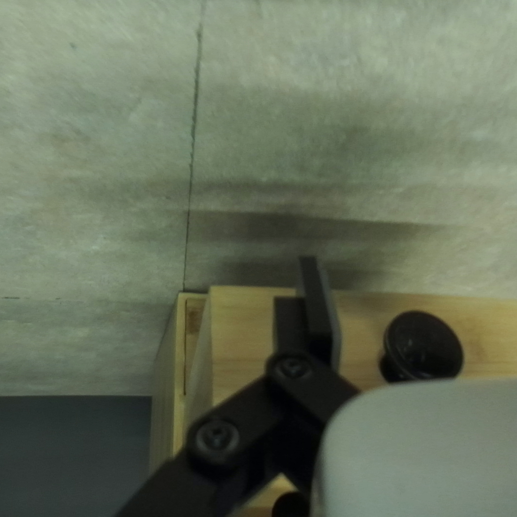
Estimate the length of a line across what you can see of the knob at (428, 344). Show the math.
Real size ≈ 3.1 cm
Opposite edges: (383, 347), (460, 342)
Apparent size = √((460 − 383)² + (347 − 342)²) = 77 px
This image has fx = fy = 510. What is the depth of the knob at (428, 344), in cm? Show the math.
Depth = focal length × real size / apparent size = 510 × 3.1 / 77 = 20.5 cm
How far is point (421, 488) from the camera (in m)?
0.067
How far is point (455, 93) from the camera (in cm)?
22.2
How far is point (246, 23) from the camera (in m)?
0.187
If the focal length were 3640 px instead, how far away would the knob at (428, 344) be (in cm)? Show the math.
Depth = focal length × real size / apparent size = 3640 × 3.1 / 77 = 146.5 cm
